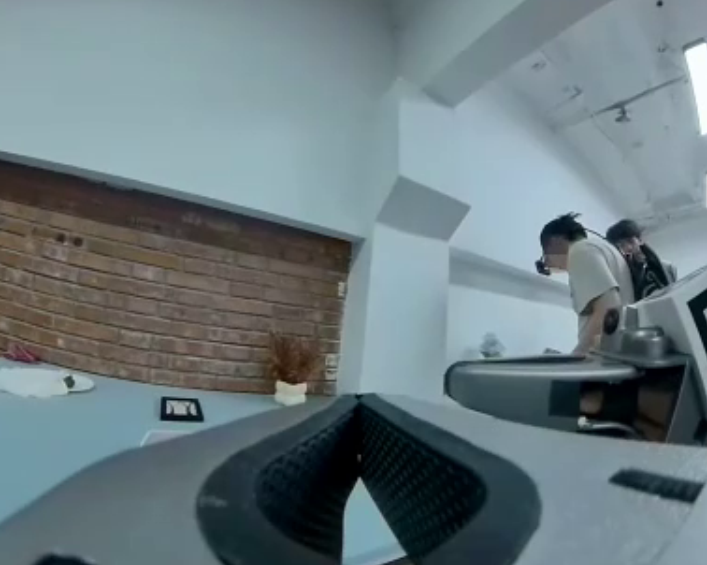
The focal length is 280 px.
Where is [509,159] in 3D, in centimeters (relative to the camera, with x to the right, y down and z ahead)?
(114.8, -88.1, 180.0)

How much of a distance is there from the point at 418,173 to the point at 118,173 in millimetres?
1088

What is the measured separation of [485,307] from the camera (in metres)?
1.70

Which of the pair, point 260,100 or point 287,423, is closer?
point 287,423

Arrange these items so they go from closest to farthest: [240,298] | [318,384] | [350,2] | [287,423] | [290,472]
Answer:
[290,472]
[287,423]
[240,298]
[318,384]
[350,2]

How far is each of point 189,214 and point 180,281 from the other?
0.26 meters

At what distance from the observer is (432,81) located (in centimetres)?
111.5

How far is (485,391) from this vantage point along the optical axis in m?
0.15

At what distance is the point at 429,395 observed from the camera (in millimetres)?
1162

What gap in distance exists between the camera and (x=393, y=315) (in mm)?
1124

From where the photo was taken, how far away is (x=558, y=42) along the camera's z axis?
56.89 inches

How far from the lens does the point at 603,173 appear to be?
2.73 metres

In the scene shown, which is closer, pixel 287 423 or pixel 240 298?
pixel 287 423

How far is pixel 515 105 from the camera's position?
6.597ft

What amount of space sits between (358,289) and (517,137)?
6.280 feet

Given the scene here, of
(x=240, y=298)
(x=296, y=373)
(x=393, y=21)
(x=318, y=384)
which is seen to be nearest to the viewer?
(x=296, y=373)

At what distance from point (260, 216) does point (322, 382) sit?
720 millimetres

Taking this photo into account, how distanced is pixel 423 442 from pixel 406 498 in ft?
0.08

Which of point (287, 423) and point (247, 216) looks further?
point (247, 216)

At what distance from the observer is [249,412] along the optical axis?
0.81 meters

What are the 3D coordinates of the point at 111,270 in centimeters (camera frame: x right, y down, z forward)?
(-85.7, -2.8, 82.2)

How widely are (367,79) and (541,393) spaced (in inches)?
62.66

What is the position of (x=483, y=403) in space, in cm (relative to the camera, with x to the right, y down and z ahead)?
(7.3, 6.9, 14.8)
